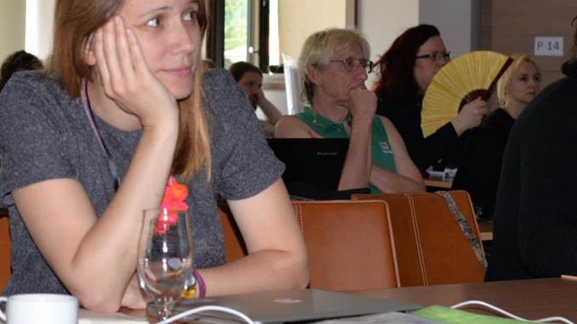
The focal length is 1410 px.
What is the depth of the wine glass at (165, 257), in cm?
173.2
